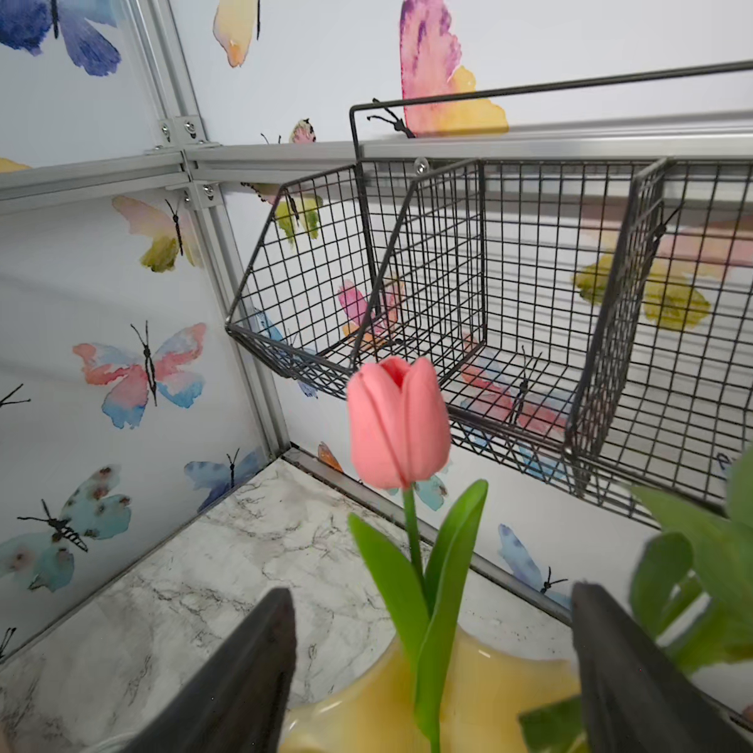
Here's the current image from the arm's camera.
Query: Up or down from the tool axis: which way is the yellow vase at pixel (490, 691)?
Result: Down.
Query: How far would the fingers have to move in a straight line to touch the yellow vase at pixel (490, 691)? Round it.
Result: 4 in.
